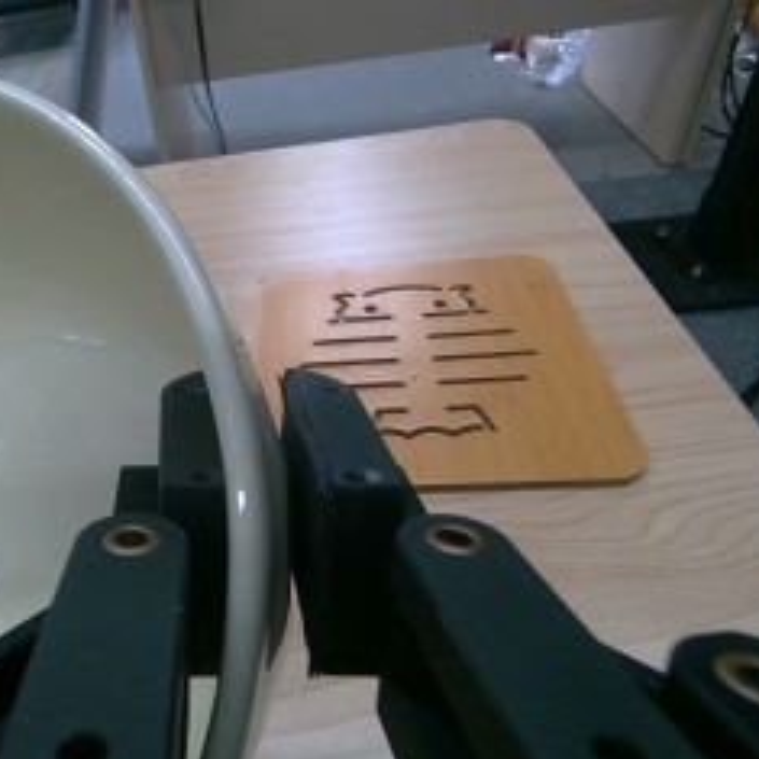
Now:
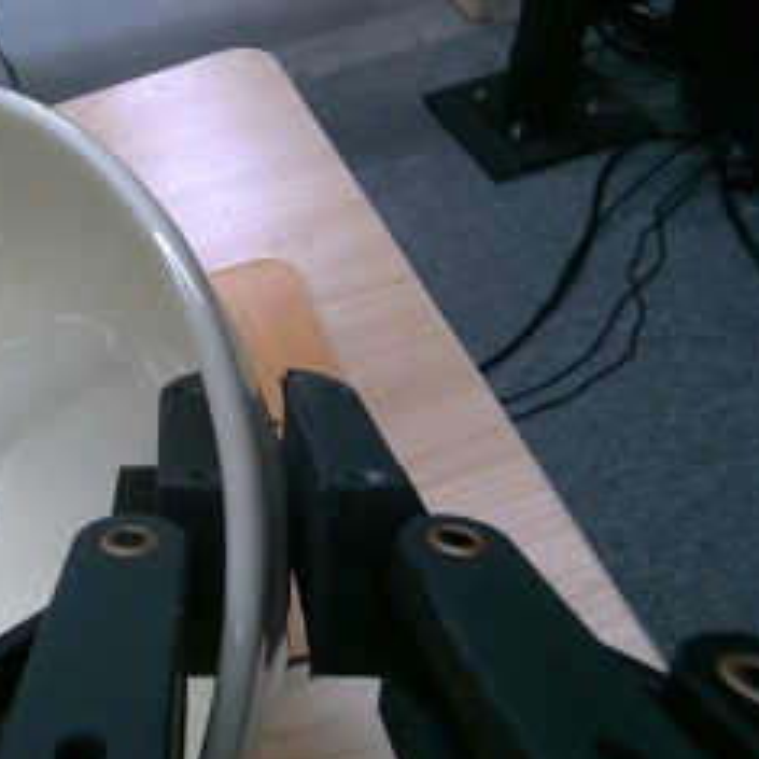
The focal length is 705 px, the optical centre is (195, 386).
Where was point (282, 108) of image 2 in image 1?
[537, 163]
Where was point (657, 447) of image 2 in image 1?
out of view
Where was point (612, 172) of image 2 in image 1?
out of view
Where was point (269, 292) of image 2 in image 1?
[527, 275]
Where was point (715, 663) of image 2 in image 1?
on the gripper
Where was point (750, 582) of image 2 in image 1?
out of view
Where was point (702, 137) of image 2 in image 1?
out of view
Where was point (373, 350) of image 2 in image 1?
[609, 322]
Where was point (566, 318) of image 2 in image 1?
hidden
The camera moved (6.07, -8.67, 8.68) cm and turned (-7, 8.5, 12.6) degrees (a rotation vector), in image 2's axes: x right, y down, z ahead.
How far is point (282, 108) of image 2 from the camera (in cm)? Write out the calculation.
In image 1: (537, 163)
Lens distortion: small
Without the rotation = (537, 163) rotated by (7, -8.5, -12.6) degrees = (366, 20)
Parallax in y = 20 - 108 = -88 px
Pixels from centre = 20 - 386 = -366 px
Depth = (focal length * move down - pixels from centre * move ahead) / parallax = (705 * (-8.67) - (-366) * 8.68) / (-88) = (-6112.35 - (-3176.88)) / (-88) = -2935.47 / (-88) = 33.4 cm
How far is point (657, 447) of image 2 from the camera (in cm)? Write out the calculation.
In image 1: out of view, so can't triangulate
Depth by eye ~ 87.5 cm
